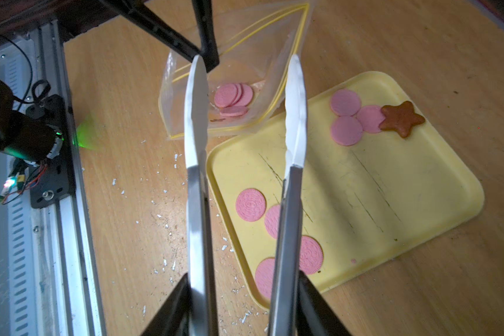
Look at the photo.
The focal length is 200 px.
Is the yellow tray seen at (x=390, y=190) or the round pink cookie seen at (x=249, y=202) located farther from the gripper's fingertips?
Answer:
the yellow tray
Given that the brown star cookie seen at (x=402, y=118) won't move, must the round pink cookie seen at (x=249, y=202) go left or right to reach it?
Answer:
right
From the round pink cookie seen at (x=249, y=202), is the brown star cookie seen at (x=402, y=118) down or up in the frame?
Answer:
up
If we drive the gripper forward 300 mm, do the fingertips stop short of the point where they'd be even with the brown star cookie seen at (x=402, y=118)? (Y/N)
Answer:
N
